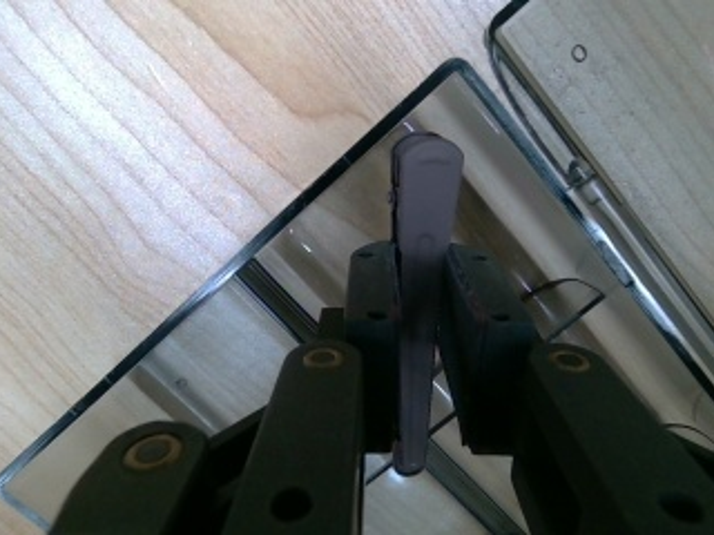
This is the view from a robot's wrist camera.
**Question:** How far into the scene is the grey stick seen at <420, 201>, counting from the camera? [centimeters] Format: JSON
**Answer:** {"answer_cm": 9.0}

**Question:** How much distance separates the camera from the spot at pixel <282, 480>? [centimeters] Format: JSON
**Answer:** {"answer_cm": 5.0}

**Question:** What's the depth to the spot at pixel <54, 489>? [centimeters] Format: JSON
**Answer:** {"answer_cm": 15.4}

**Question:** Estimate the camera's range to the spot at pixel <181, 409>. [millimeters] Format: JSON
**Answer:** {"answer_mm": 146}

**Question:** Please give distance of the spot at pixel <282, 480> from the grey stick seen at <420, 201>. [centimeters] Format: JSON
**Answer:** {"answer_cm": 5.6}

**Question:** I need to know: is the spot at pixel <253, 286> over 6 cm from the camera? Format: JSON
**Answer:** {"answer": true}

